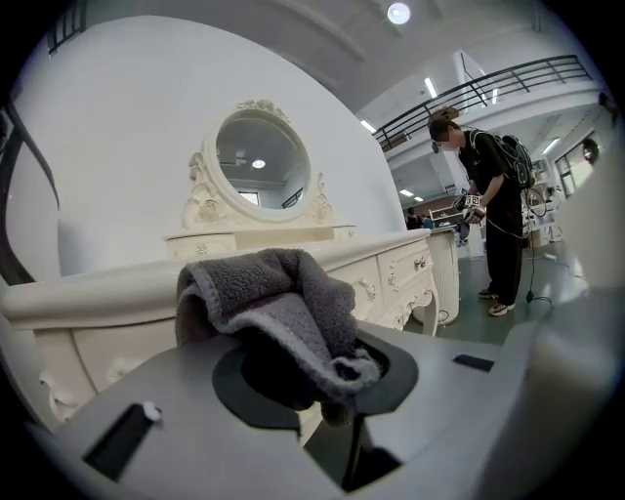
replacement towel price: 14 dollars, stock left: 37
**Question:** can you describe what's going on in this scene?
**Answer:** a gripper is holding a fuzzy grey cloth in front of a cream dressing table with ornate trim and a mirror. off to the right, someone in dark clothes with a backpack is looking down at something in their hands. the room is big and bright, with white walls and a railed upper level.

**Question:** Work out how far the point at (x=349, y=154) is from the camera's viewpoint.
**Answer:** 40.6 inches

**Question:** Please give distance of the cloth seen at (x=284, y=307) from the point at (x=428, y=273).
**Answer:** 21.0 inches

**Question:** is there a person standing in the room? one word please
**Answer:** yes

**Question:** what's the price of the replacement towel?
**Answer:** 14 dollars

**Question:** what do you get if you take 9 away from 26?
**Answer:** taking 9 away from 26 leaves 17.

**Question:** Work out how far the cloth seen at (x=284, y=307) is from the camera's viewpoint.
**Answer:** 2.9 inches

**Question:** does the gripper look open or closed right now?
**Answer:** closed on something soft

